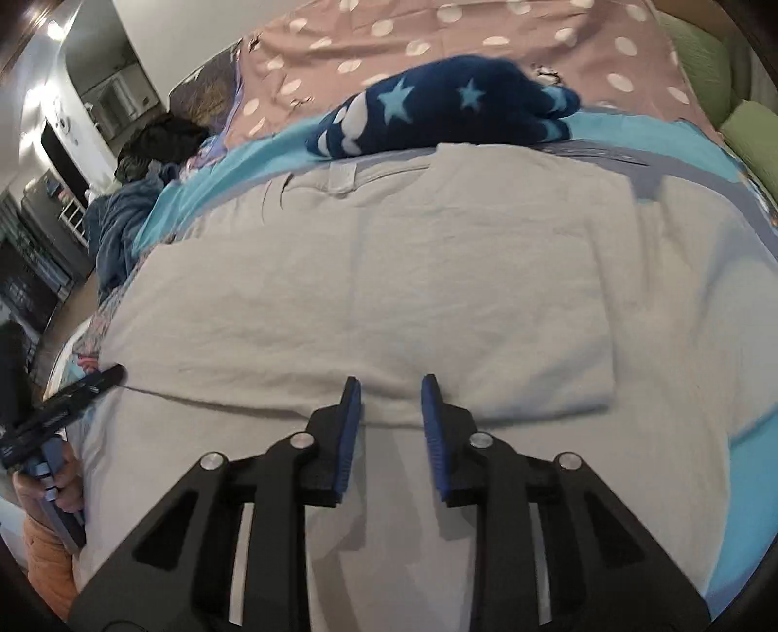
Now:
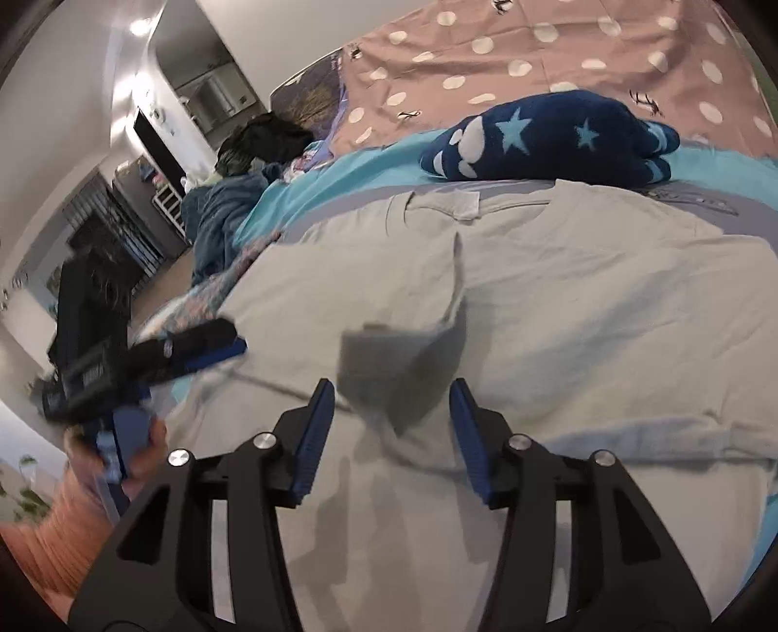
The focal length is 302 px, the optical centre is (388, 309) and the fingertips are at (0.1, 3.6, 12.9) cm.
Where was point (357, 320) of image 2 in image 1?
[234, 313]
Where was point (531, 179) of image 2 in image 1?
[415, 148]
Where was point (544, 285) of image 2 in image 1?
[422, 249]
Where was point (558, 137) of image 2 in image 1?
[442, 102]
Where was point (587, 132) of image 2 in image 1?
[471, 92]
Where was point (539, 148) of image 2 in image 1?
[421, 115]
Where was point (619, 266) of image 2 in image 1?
[507, 221]
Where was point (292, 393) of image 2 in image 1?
[182, 399]
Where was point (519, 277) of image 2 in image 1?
[395, 243]
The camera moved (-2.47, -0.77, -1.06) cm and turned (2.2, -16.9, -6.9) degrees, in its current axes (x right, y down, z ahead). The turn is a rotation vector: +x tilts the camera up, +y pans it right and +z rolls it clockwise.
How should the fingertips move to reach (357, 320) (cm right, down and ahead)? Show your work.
Match in image 1: (234, 313)
Lens distortion: too large to triangulate
Depth by eye ≈ 21.0 cm
Right of the camera = (x - centre x) × depth / focal length = (357 - 388) × 21.0 / 302 = -2.2 cm
Down from the camera = (y - centre y) × depth / focal length = (320 - 309) × 21.0 / 302 = 0.8 cm
From the fingertips = (right, down, depth) - fingertips = (-2.2, 0.8, 21.0) - (0.1, 3.6, 12.9) = (-2.3, -2.8, 8.1) cm
Would closing now pinch that exact spot? no
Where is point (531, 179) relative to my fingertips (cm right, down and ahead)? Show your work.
Match in image 1: (415, 148)
Lens distortion: too large to triangulate
Depth by eye ≈ 26.4 cm
Right of the camera ≈ 14.7 cm
Down from the camera ≈ -13.4 cm
From the fingertips = (right, down, depth) - fingertips = (14.7, -13.4, 26.4) - (0.1, 3.6, 12.9) = (14.6, -17.0, 13.5) cm
Would closing now pinch that exact spot? no
